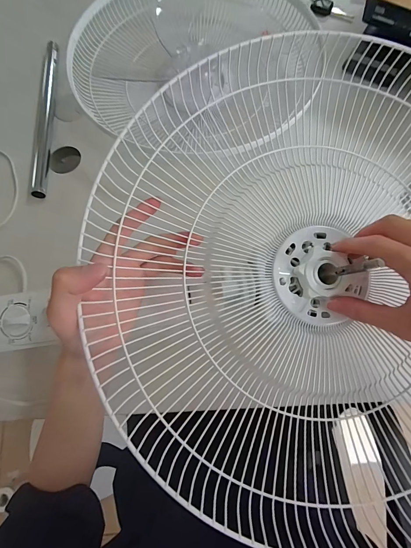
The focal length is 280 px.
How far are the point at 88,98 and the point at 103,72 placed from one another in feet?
0.245

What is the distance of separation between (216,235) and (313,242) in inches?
4.04

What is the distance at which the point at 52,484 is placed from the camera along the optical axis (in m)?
0.318

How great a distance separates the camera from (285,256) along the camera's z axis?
0.286m

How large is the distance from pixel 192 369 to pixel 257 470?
0.336 ft

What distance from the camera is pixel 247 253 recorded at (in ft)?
0.934

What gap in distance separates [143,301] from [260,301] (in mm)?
114

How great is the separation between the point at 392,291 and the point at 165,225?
0.238 meters

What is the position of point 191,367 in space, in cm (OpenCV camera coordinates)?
(-1.3, 8.7, 26.2)

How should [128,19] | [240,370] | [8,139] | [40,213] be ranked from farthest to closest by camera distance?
1. [8,139]
2. [128,19]
3. [40,213]
4. [240,370]

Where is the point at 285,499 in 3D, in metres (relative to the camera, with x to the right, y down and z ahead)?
(0.068, 0.192, 0.239)

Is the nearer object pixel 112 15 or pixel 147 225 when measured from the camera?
pixel 147 225

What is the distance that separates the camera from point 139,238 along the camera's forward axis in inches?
11.26

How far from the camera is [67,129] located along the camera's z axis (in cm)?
54.3

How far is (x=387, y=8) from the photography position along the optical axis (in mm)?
432

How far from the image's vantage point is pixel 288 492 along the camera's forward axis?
0.244 meters

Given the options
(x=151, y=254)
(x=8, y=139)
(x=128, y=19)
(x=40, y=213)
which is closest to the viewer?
(x=151, y=254)

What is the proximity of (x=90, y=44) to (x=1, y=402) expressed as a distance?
63.7 centimetres

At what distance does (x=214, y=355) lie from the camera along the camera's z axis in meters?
0.270

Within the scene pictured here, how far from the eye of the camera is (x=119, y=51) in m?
0.547

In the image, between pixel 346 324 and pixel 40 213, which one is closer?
pixel 346 324

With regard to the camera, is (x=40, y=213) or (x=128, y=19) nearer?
(x=40, y=213)

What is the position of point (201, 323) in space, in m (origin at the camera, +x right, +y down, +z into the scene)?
(-0.004, 0.049, 0.273)
